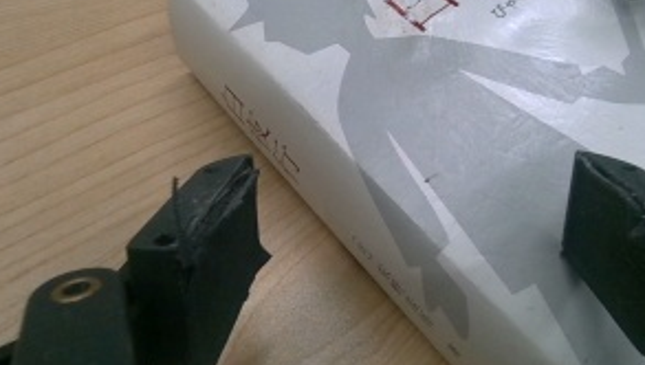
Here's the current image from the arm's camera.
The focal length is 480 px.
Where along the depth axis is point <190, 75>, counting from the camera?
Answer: 17.9 cm.
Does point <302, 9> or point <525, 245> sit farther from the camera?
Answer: Point <302, 9>.
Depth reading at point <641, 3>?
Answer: 12.4 cm.
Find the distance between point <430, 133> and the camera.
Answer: 10.4 cm.
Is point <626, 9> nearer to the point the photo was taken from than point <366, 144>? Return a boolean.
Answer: False
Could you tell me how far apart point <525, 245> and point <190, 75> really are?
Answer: 13.5 cm.
